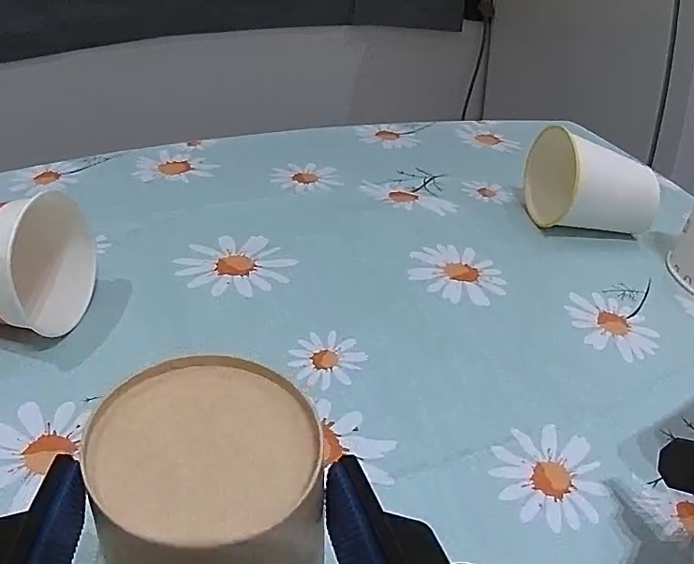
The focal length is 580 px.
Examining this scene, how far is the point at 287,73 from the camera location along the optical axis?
3.327 ft

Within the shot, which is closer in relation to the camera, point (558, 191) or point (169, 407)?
point (169, 407)

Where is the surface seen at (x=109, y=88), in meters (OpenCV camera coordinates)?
(-0.392, -0.342, 0.893)

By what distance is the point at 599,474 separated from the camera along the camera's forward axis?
225 millimetres

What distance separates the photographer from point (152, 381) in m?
0.126

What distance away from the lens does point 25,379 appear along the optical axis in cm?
23.3

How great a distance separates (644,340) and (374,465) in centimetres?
19.4

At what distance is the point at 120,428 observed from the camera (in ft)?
0.373

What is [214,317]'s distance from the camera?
0.286 m

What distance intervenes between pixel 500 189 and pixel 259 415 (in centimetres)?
37.9

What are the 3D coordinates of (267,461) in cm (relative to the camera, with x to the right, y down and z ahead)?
(-1.5, 3.6, 11.2)

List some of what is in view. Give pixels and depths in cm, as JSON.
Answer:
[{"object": "tabletop", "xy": [438, 333], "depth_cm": 29.3}, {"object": "brown paper cup", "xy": [209, 521], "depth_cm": 9.9}]

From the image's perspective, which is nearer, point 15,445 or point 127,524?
point 127,524

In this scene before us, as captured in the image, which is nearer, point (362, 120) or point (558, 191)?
point (558, 191)

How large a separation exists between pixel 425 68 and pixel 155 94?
0.539 metres

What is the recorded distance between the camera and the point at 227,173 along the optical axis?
1.424 feet

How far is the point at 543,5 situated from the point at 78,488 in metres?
1.122

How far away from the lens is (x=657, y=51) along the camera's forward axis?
2.482 ft
